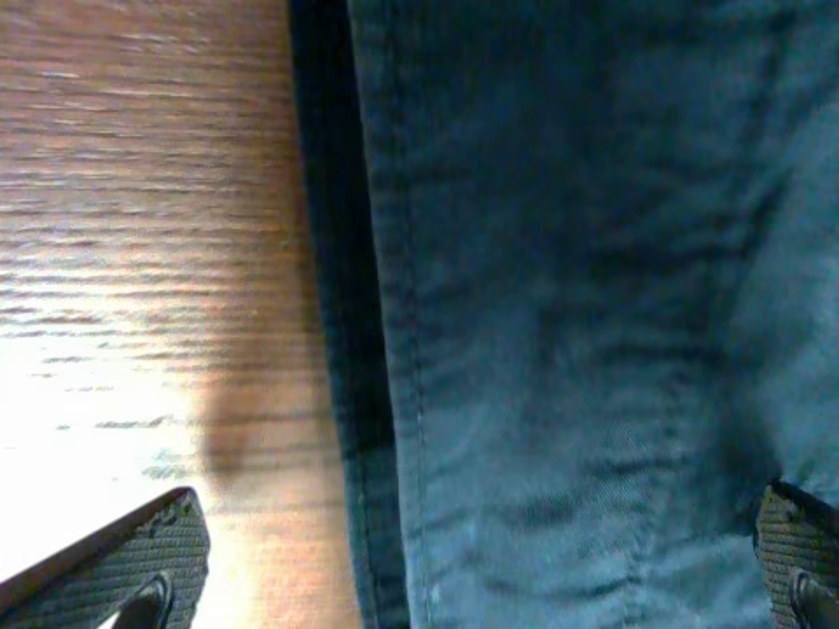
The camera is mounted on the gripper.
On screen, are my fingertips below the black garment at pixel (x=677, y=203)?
Yes.

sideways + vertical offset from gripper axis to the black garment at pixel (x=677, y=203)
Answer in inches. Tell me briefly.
Shift 1.3 inches to the right and 1.9 inches up.

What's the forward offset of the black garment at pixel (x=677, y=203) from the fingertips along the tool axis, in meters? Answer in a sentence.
For the fingertips to be even with the black garment at pixel (x=677, y=203), the arm must advance 0.022 meters.

